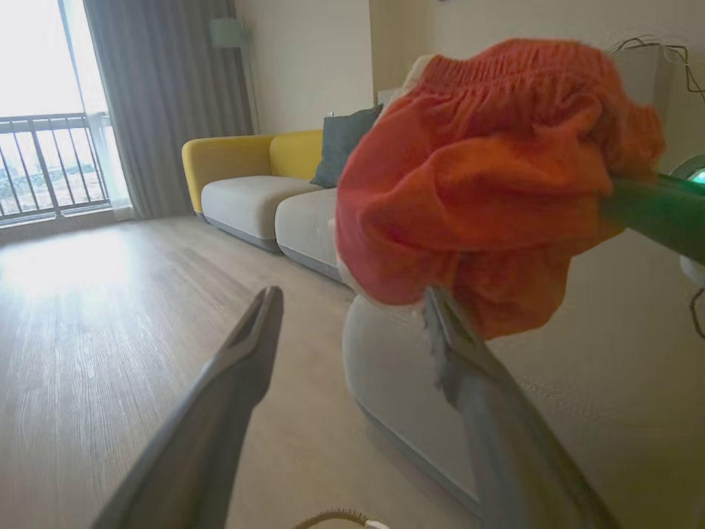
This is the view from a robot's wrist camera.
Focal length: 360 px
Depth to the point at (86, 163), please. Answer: 2.91m
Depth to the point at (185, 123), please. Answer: 3.23m
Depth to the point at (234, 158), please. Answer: 2.75m
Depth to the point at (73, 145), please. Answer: 2.83m
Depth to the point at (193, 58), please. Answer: 3.17m
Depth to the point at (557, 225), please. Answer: 0.13m
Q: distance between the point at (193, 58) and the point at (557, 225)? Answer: 3.85m
